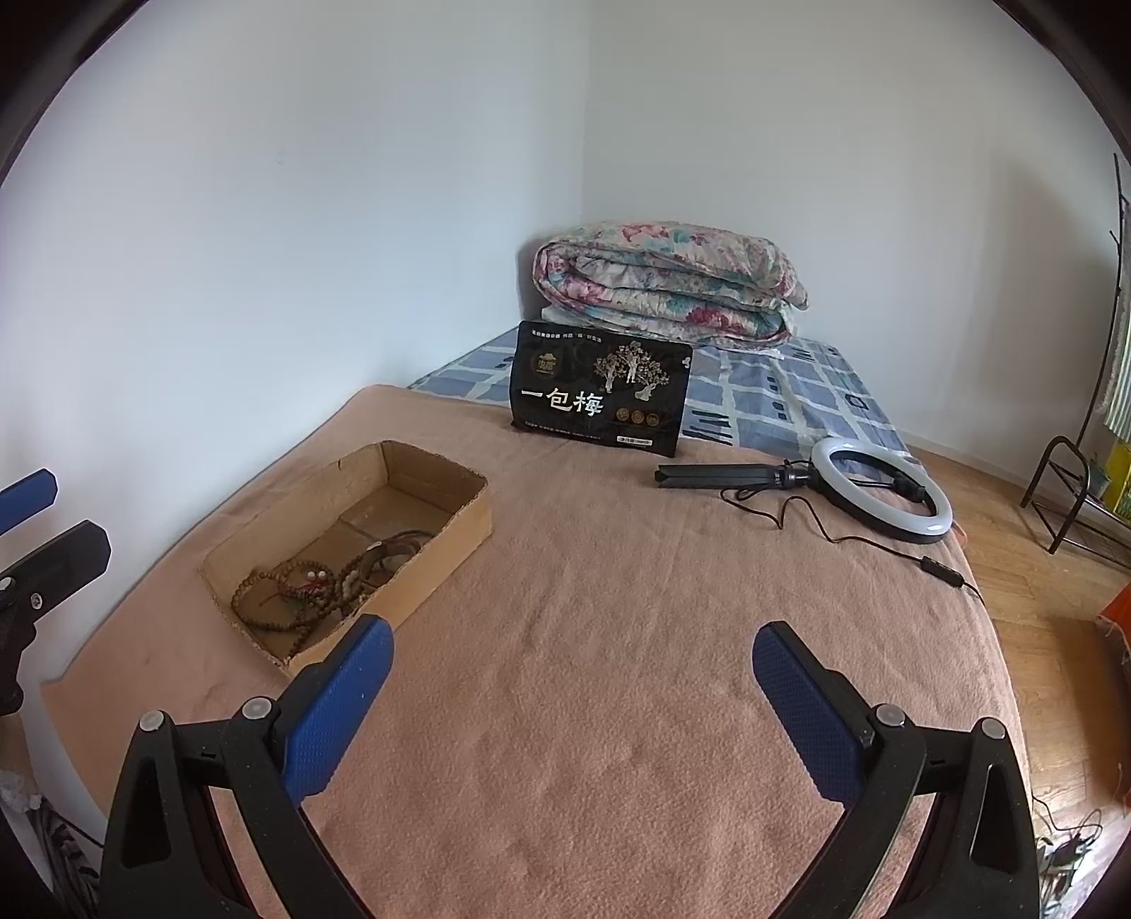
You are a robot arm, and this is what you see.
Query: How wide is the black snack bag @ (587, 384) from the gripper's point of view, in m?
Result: 0.148 m
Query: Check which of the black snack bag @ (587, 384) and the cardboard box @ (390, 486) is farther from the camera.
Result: the black snack bag
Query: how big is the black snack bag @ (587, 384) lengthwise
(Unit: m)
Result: 0.235 m
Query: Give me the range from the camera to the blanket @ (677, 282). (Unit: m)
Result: 1.034 m
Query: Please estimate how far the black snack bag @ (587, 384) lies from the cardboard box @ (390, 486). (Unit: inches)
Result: 11.2 in
